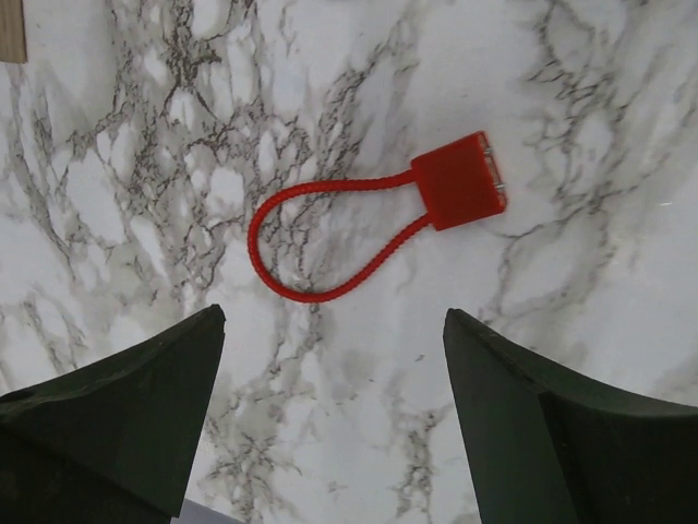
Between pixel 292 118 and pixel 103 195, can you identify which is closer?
pixel 292 118

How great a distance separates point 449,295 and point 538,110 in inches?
3.66

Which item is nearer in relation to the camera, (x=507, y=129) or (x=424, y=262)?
(x=507, y=129)

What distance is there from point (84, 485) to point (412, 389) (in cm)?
19.5

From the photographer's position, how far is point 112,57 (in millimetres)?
220

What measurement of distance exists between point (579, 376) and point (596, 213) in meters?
0.116

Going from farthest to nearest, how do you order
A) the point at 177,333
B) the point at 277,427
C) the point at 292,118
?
the point at 277,427 > the point at 292,118 > the point at 177,333

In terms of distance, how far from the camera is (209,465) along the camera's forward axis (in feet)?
1.122

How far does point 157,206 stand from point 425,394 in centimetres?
19.1

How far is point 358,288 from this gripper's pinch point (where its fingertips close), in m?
0.083

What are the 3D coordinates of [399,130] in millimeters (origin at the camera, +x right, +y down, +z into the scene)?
(21, -61, 191)

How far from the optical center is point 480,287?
0.209 metres

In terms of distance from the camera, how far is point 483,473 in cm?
10.9

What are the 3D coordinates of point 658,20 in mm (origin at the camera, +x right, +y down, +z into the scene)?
(107, -86, 148)

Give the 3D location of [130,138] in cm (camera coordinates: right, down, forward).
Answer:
(-12.4, -7.2, 23.7)

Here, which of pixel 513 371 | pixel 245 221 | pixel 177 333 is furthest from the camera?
pixel 245 221

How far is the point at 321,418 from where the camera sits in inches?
11.06

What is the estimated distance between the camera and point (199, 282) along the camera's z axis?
265 mm

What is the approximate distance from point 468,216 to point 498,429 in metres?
0.100

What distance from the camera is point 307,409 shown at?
0.281 metres

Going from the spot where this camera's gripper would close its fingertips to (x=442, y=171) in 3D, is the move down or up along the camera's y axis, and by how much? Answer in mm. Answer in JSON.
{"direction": "up", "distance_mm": 57}

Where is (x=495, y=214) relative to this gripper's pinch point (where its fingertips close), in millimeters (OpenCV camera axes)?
(65, -40, 25)

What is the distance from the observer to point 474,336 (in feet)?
0.383

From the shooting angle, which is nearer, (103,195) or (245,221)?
(245,221)

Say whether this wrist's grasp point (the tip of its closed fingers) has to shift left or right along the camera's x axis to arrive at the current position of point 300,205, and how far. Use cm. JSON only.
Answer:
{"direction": "left", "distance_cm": 2.0}

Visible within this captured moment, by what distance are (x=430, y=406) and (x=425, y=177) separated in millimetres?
139

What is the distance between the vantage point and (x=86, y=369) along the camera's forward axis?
3.63 inches
